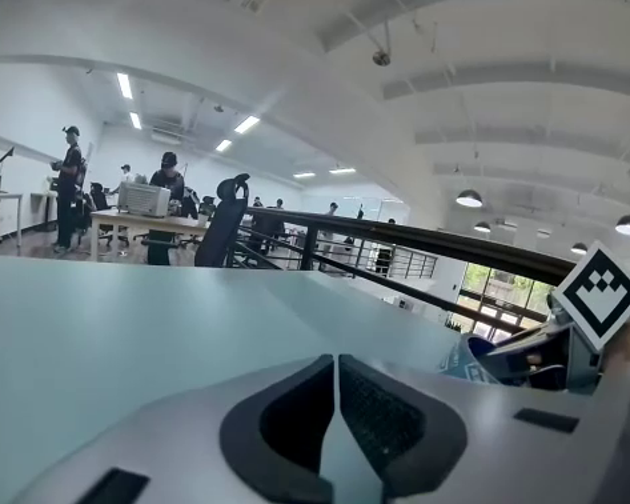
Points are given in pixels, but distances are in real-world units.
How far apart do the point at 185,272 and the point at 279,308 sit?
0.273 m

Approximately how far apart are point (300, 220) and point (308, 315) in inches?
36.10

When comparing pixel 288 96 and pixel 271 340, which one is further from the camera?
pixel 288 96

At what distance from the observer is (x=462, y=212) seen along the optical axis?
4765mm

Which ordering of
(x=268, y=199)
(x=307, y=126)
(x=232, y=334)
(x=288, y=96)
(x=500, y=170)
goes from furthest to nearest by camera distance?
(x=268, y=199), (x=500, y=170), (x=307, y=126), (x=288, y=96), (x=232, y=334)

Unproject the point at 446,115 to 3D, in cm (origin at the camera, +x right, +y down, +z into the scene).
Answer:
(245.4, -265.7, 297.7)

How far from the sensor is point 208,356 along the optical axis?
0.702 ft

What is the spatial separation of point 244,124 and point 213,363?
16.026ft

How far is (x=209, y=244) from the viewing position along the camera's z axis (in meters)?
1.145

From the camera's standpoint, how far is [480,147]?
3.185 meters

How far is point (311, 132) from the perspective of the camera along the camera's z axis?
261.2cm

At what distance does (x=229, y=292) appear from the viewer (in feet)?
1.380

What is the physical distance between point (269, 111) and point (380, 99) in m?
2.291

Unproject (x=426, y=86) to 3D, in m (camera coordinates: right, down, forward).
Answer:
(1.747, -2.729, 2.457)

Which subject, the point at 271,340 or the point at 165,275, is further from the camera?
the point at 165,275

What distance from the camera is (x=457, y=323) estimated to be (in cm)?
594.1

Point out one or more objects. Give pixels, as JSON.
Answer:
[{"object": "roll", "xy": [470, 359]}]

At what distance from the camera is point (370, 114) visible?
317.8cm
